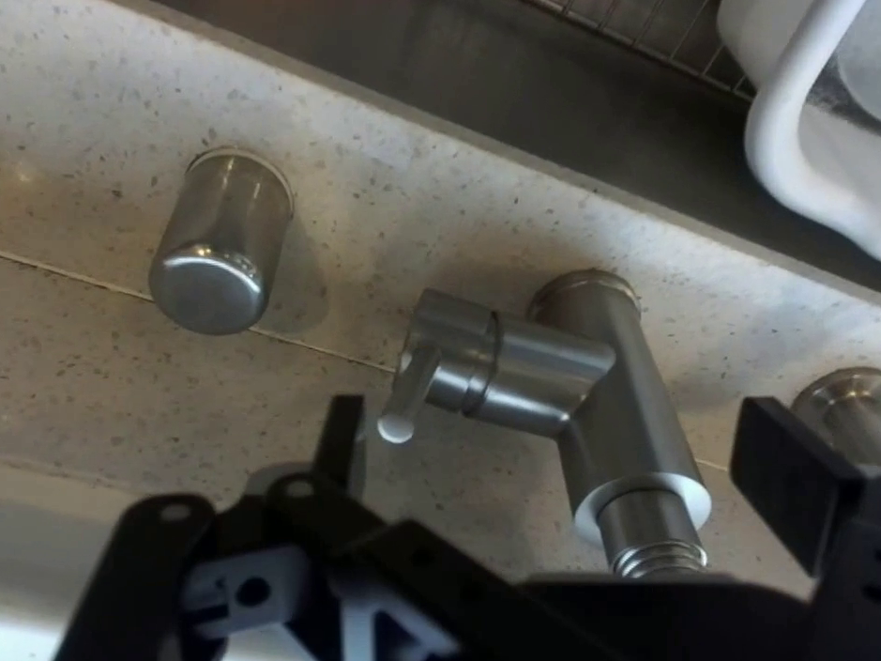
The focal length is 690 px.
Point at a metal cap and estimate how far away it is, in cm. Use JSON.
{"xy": [216, 250], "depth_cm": 23.7}
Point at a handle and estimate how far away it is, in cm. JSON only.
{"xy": [408, 395], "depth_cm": 22.0}
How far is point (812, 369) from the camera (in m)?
0.357
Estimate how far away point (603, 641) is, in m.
0.084
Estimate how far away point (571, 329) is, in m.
0.297
